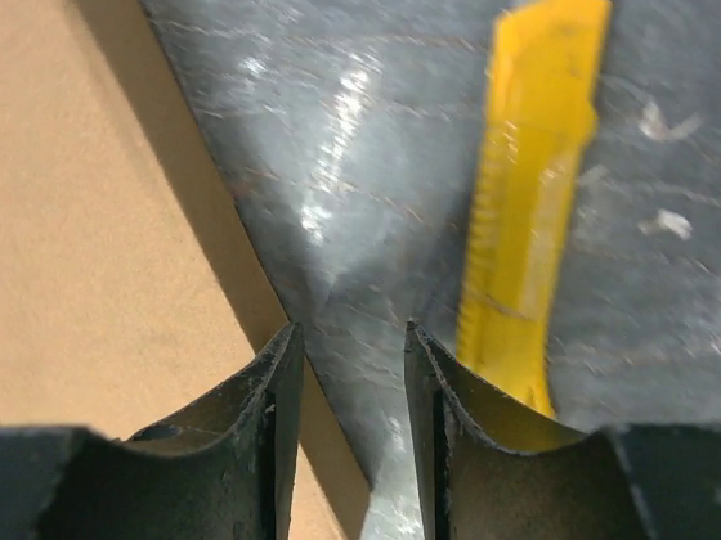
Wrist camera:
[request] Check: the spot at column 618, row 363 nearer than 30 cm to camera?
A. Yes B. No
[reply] A. Yes
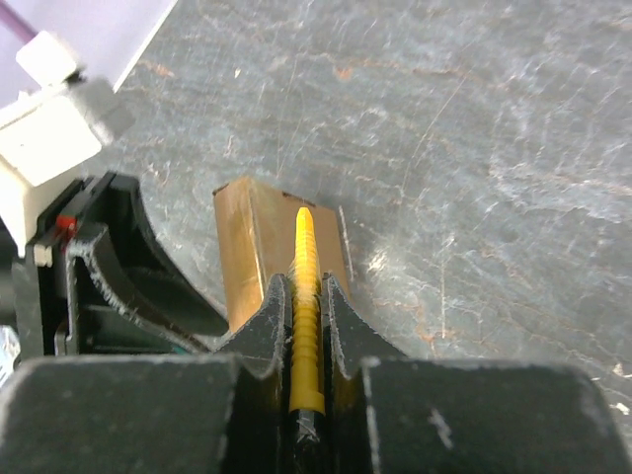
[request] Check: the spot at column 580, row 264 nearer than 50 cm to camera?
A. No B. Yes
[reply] B. Yes
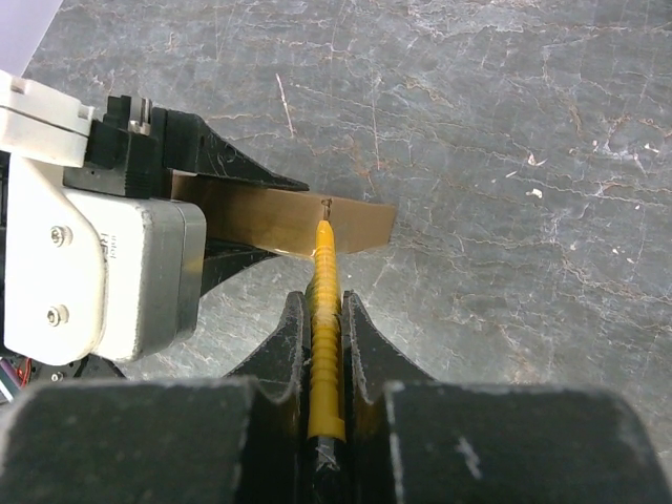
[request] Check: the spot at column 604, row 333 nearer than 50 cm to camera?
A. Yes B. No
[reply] A. Yes
